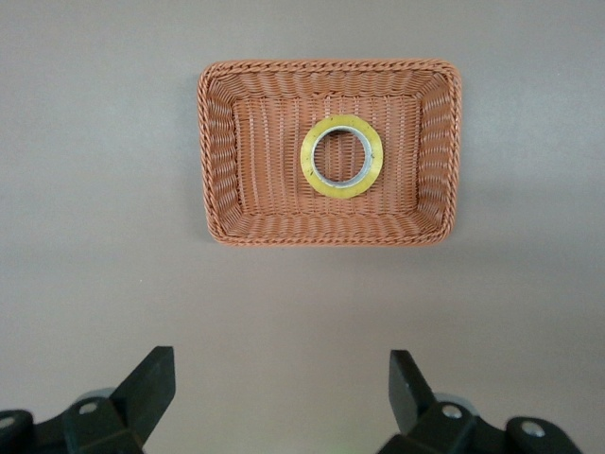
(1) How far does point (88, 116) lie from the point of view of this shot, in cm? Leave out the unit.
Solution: 54.1
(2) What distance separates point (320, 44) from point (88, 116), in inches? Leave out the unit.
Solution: 14.1
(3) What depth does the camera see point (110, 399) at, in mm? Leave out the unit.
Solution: 113
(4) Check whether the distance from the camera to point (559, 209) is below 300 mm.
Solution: Nope.
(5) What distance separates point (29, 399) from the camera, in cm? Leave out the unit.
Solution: 63.6
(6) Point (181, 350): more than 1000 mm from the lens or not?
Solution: Nope.
